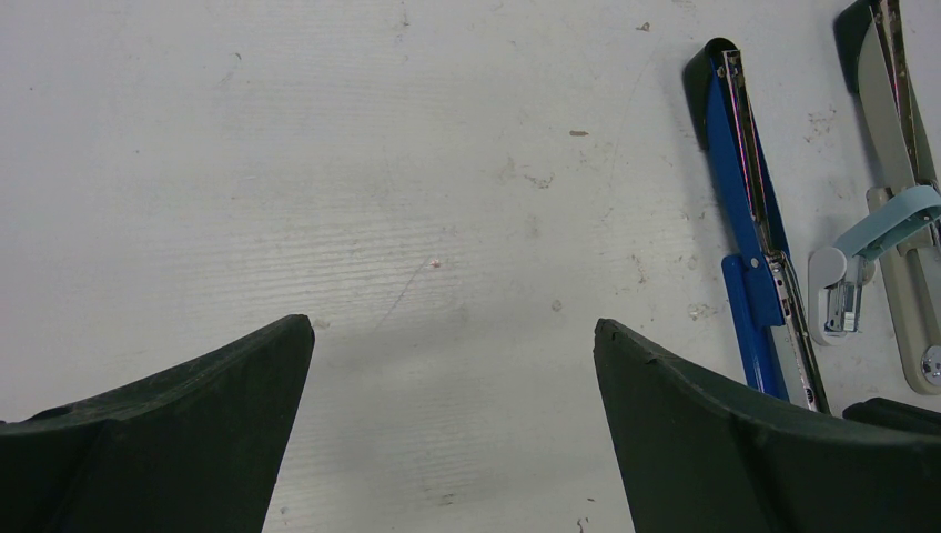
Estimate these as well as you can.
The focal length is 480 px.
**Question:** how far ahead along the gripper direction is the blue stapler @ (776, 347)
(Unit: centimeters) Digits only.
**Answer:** 7.4

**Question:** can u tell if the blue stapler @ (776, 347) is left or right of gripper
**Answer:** right

